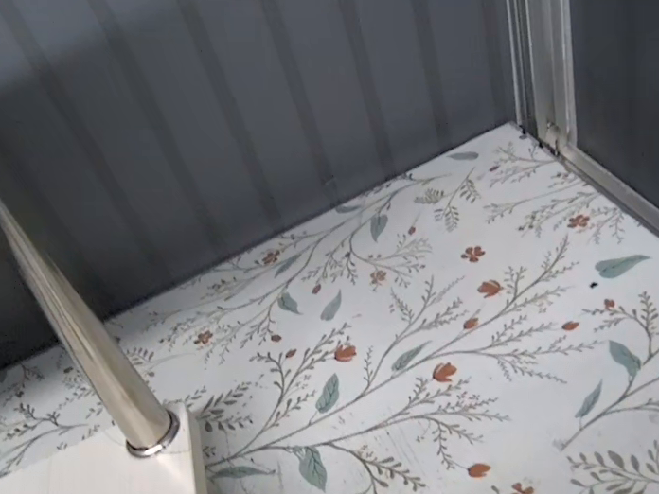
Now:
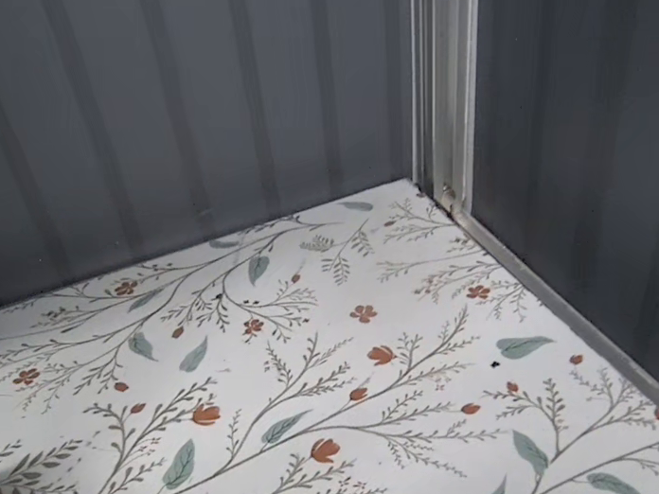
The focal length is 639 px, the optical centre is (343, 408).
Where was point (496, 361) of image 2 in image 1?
[595, 282]
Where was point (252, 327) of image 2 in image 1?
[377, 278]
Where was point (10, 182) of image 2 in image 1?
[175, 181]
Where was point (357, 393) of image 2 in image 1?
[469, 322]
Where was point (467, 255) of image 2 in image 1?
[568, 188]
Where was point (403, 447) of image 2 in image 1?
[511, 363]
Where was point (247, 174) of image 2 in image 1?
[364, 143]
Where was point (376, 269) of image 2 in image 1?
[483, 212]
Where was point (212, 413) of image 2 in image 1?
[350, 351]
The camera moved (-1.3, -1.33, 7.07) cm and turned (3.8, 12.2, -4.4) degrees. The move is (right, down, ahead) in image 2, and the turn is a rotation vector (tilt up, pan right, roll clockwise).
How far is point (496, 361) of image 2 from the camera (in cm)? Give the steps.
Match in image 1: (595, 282)
Lens distortion: small, but non-square pixels can throw off triangulation
Depth by eye ≈ 36.0 cm
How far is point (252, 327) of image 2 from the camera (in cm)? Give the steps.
Match in image 1: (377, 278)
Lens distortion: small, but non-square pixels can throw off triangulation
Depth by eye ≈ 40.5 cm
